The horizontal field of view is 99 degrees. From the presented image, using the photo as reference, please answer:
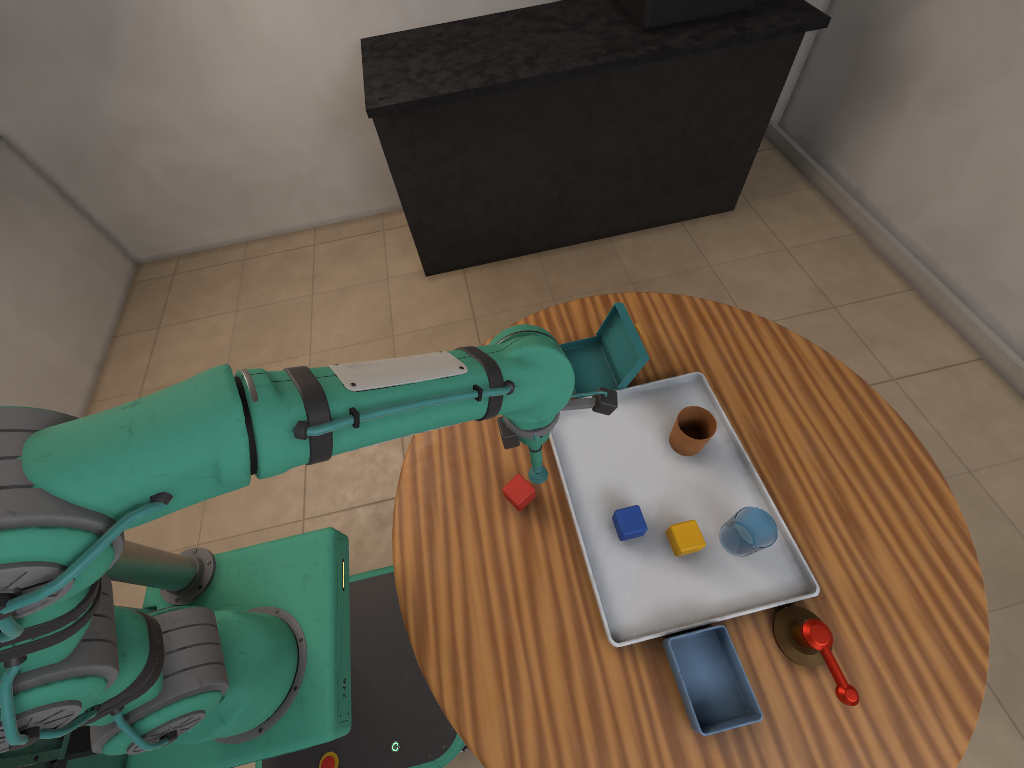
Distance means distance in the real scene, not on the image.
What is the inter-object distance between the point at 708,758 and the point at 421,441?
753 millimetres

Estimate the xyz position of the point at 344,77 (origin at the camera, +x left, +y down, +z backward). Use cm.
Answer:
(77.0, -140.9, -201.9)

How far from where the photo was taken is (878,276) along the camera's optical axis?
2.06 meters

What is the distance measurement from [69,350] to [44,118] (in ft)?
3.30

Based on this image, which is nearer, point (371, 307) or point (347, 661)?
point (347, 661)

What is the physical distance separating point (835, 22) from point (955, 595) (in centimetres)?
272.6

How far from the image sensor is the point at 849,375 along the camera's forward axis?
1.00m

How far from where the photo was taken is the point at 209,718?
1.795 ft

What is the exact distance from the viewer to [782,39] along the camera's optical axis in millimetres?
1705

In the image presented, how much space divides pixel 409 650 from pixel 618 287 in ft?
5.69

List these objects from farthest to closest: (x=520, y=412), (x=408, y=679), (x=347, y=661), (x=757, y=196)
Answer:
(x=757, y=196)
(x=408, y=679)
(x=347, y=661)
(x=520, y=412)

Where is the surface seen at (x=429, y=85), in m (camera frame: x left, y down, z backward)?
(0.293, -1.062, -1.562)

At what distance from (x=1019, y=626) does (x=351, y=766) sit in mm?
1941

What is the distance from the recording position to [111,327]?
7.458 feet

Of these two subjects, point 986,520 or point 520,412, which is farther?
point 986,520

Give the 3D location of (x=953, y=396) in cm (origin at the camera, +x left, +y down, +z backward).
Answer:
(-172.8, 4.9, -171.9)

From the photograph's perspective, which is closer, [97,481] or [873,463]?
[97,481]

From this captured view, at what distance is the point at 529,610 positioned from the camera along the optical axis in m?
0.81

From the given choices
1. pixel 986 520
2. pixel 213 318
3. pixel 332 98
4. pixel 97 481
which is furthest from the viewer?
pixel 213 318

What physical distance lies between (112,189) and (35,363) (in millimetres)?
955

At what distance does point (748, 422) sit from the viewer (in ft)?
3.16

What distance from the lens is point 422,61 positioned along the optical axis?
166.7cm

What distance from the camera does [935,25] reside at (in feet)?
5.82
